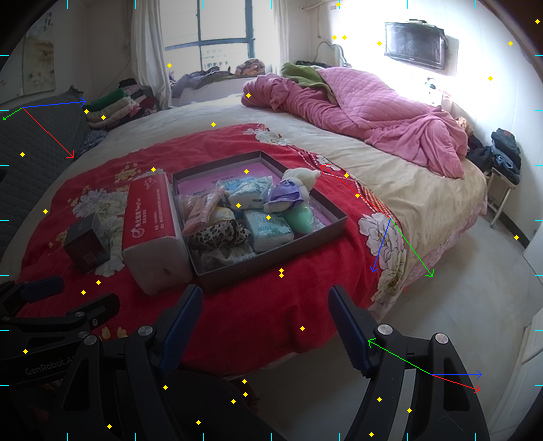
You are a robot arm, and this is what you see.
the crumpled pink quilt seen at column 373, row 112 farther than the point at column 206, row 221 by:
390 millimeters
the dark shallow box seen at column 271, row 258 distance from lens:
260 millimeters
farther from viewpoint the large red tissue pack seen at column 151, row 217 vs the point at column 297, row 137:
the point at column 297, row 137
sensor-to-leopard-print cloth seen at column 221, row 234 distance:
225 millimeters
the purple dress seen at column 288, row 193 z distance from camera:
263 millimeters
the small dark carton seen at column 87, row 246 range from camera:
262 millimeters
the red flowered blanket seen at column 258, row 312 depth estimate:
229 millimeters
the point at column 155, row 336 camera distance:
69 millimeters
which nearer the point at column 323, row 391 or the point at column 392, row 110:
the point at column 323, row 391
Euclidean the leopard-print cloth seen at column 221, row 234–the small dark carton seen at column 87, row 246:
265 millimeters
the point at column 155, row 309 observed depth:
224 millimeters
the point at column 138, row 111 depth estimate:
1454 millimeters
